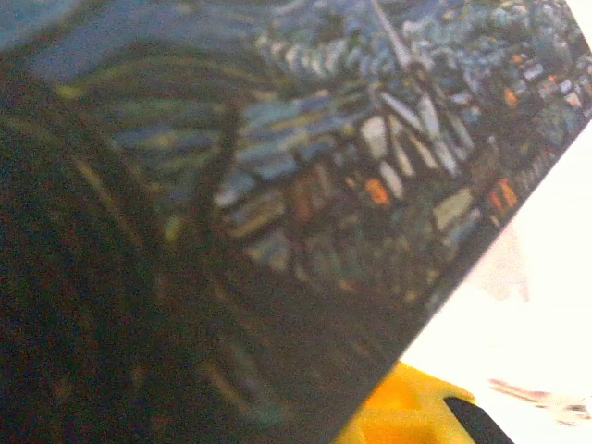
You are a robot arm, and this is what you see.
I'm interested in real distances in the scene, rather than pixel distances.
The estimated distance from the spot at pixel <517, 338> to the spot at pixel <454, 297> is 9.1 centimetres.
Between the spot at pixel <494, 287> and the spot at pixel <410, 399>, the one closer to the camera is the spot at pixel <410, 399>.
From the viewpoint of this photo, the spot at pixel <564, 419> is 30.5 centimetres away.
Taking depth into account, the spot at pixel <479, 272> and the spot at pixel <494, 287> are 2.2 centimetres apart.
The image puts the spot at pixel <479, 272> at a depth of 23.8 centimetres.
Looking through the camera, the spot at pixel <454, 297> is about 21.8 centimetres away.
